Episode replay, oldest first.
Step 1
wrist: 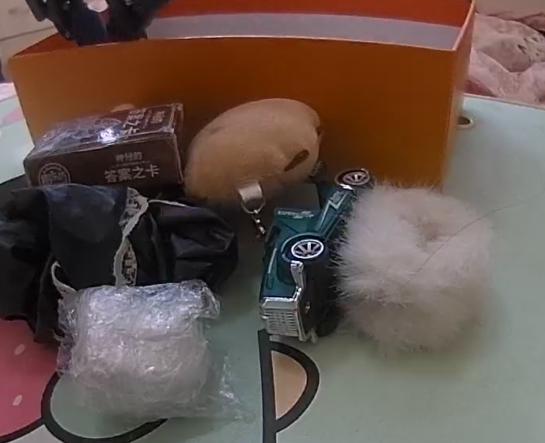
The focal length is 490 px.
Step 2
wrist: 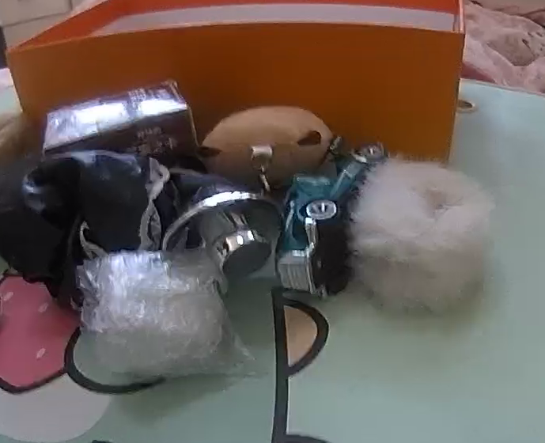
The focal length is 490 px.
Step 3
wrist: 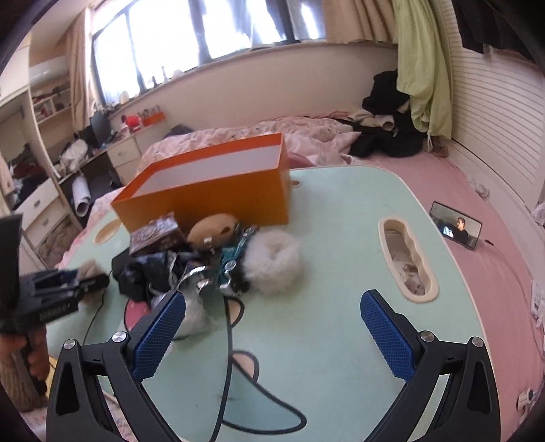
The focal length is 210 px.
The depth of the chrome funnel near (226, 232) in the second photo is 0.142 m.
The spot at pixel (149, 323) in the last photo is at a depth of 0.071 m.
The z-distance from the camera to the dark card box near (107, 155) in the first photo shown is 0.174 m.
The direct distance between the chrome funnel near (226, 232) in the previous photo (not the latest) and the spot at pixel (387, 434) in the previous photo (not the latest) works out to 0.072 m.
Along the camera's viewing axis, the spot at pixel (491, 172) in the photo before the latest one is 0.210 m out.
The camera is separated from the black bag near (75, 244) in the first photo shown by 0.143 m.
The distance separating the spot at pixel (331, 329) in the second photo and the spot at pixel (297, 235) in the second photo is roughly 0.032 m.
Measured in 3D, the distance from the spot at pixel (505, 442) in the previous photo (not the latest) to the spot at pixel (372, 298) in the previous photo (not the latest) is 0.065 m.
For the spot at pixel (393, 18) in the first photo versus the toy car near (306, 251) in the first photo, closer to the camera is the toy car near (306, 251) in the first photo.
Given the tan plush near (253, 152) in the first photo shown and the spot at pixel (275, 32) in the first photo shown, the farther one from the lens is the spot at pixel (275, 32) in the first photo shown.
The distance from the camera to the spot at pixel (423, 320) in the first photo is 0.132 m.
